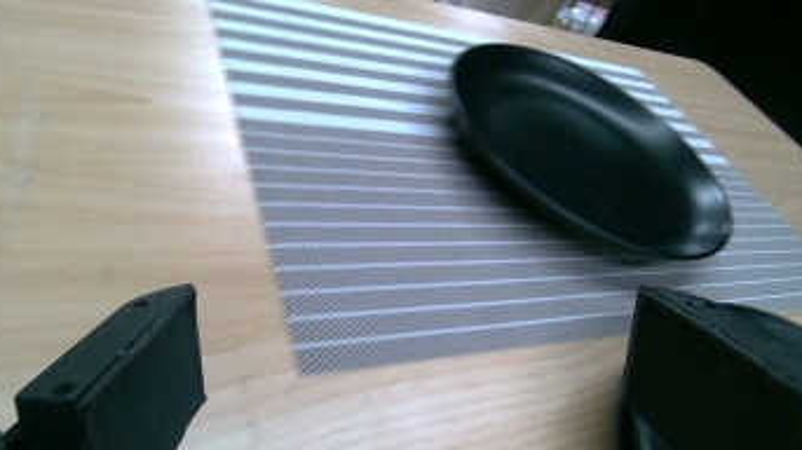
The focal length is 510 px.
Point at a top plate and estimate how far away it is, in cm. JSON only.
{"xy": [589, 158], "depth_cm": 36.5}
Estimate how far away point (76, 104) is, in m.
0.24
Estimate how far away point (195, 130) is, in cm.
25.5
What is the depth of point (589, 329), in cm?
26.5
